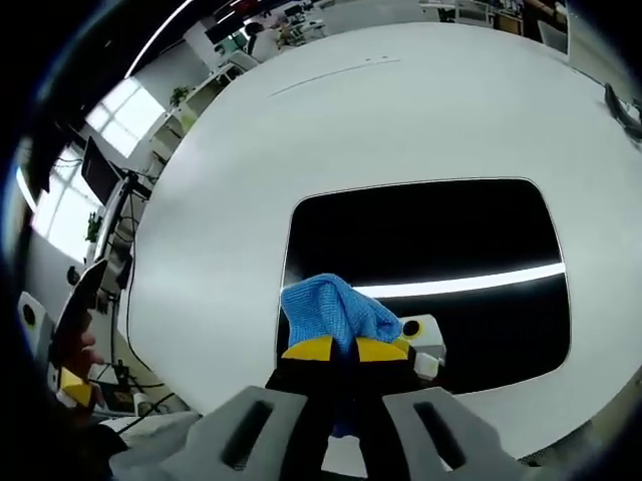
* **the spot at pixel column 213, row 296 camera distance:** 8 in
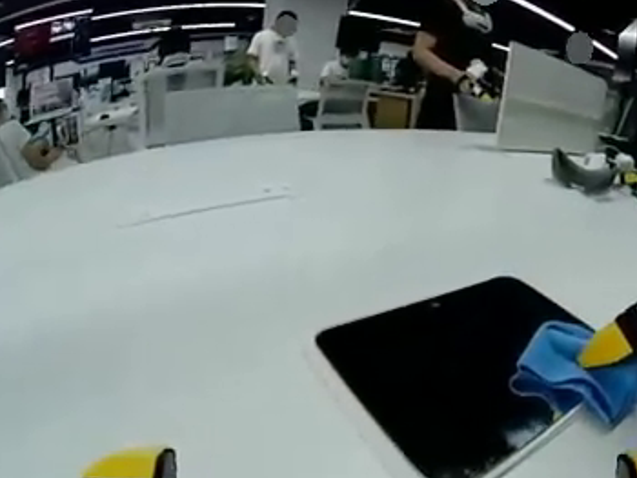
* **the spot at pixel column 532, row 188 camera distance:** 30 in
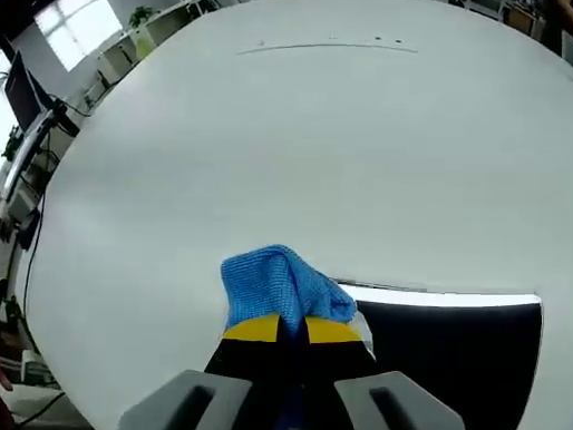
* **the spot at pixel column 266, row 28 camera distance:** 15 in
